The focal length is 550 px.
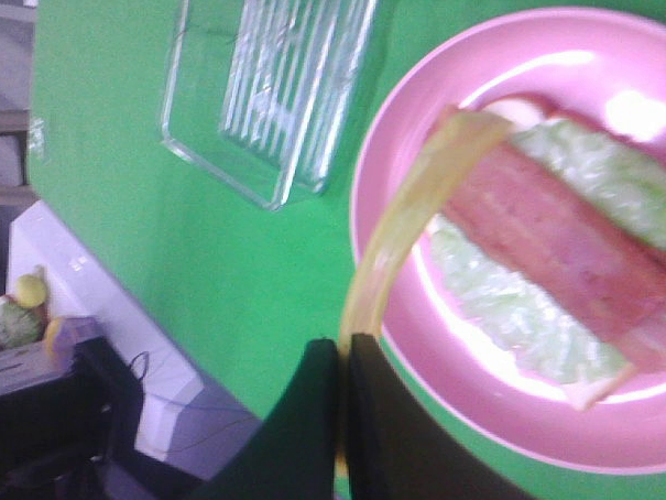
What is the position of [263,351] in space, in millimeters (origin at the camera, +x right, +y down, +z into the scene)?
(-54, 80, 434)

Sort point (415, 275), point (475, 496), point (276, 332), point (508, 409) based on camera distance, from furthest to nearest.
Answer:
1. point (276, 332)
2. point (415, 275)
3. point (508, 409)
4. point (475, 496)

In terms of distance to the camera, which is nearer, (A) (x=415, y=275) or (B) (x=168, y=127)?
(A) (x=415, y=275)

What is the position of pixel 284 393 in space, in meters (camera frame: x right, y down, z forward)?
(-0.008, 0.024, 0.093)

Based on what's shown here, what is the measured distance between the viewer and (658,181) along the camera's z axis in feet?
0.723

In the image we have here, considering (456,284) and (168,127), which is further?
(168,127)

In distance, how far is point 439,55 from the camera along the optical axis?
0.272 metres

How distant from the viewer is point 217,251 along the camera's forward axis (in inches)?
17.94

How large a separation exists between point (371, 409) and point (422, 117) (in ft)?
0.782

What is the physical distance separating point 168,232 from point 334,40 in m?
0.245

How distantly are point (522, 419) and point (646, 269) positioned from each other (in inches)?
3.98

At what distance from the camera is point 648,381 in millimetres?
249

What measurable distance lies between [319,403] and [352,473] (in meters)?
0.020

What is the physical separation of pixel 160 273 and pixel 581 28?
409 millimetres

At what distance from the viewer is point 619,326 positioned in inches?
9.08

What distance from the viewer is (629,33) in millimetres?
222

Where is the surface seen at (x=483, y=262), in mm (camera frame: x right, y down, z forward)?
(75, 6, 273)

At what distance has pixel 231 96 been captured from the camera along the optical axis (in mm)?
416

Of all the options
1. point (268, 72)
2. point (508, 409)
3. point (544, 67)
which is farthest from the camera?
point (268, 72)

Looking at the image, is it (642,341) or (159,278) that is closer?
(642,341)

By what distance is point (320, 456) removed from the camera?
0.075 metres

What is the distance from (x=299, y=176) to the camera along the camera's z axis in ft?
1.248

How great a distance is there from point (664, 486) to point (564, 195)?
0.142m
